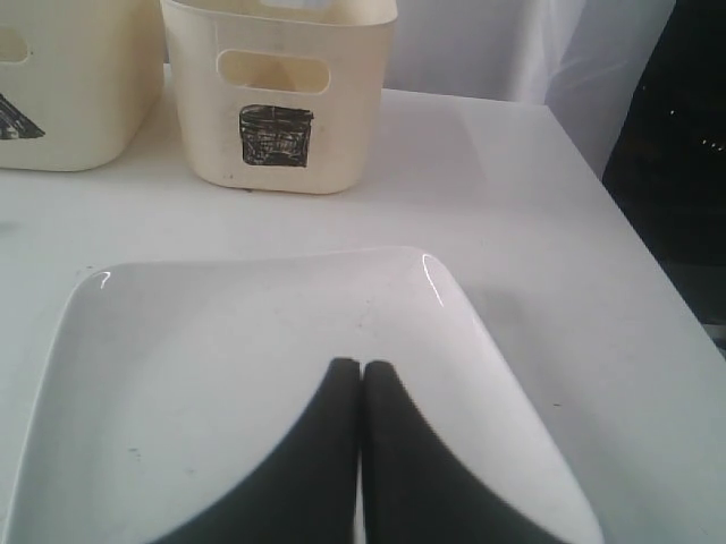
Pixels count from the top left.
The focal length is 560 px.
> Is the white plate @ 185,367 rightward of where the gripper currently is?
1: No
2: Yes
1
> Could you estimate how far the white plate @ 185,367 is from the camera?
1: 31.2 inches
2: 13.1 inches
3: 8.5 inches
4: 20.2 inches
2
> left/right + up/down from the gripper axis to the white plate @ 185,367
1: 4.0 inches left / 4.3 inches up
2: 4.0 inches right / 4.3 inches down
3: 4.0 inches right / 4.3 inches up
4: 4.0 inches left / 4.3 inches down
4
